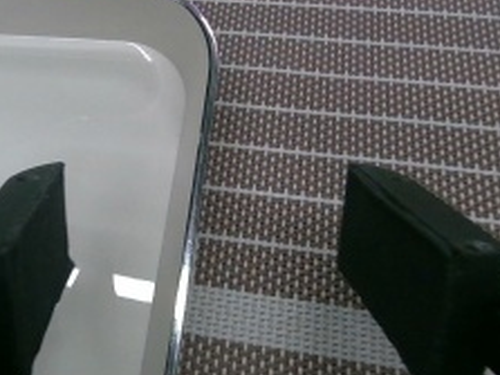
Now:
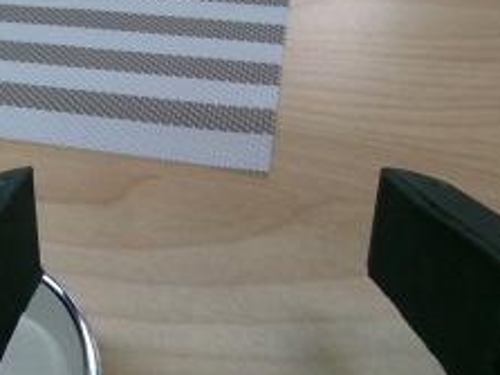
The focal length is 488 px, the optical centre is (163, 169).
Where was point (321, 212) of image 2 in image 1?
out of view
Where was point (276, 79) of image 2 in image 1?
out of view
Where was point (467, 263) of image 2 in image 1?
on the gripper
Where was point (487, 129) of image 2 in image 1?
out of view
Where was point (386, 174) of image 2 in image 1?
on the gripper
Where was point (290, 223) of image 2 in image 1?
out of view
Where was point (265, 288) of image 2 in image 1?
out of view
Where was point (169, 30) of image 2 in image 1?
out of view
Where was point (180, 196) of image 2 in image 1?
out of view
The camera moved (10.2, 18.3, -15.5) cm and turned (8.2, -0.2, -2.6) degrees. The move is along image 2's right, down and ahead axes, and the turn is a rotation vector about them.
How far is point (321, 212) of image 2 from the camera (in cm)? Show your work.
Same point in image 1: out of view, so can't triangulate
Depth: about 14.6 cm
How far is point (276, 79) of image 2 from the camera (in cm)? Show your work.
Same point in image 1: out of view, so can't triangulate
Depth: about 17.6 cm
